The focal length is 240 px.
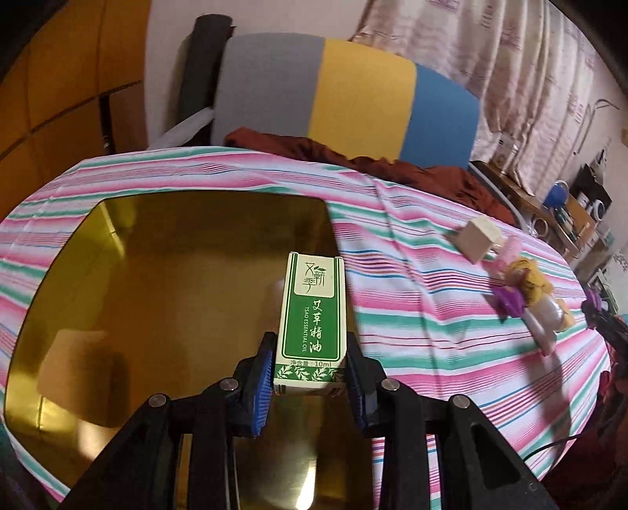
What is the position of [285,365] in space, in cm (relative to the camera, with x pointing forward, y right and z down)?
(9.6, -1.0, 3.8)

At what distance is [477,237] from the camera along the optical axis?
0.29 metres

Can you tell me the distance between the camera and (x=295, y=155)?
47.2cm

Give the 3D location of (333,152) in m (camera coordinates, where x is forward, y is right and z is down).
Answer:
(0.473, 0.055, -0.264)

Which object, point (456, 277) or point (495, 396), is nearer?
point (495, 396)

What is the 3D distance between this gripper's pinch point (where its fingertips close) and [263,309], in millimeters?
79

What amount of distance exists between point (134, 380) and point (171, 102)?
1.31 m

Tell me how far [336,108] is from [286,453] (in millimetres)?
941

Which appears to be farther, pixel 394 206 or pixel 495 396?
pixel 394 206

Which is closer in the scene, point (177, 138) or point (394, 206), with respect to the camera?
point (394, 206)

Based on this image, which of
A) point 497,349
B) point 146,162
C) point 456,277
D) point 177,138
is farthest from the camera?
point 177,138

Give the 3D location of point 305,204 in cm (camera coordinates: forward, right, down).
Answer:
(23.4, -0.3, -6.9)

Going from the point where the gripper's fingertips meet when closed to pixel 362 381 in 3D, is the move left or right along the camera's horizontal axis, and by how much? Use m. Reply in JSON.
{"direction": "right", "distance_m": 0.020}

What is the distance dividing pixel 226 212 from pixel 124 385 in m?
0.19

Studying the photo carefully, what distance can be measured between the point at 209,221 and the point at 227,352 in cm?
14.5

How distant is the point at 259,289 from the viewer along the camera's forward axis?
0.699ft

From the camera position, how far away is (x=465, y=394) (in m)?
0.17

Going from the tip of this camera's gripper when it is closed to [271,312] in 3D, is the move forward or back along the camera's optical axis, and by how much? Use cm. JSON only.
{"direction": "forward", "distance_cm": 6.9}

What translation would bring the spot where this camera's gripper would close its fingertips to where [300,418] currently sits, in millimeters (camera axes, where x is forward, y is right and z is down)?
(15, -5, 65)

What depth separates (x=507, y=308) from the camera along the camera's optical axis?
0.23 metres

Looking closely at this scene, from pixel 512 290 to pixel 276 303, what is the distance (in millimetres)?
296

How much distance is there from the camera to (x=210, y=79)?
670mm

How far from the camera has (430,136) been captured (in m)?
0.78

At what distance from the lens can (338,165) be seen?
411mm

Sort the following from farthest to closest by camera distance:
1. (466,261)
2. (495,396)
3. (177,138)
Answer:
(177,138)
(466,261)
(495,396)

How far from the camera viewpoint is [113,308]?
17.0cm

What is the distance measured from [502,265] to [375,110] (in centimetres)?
74.2
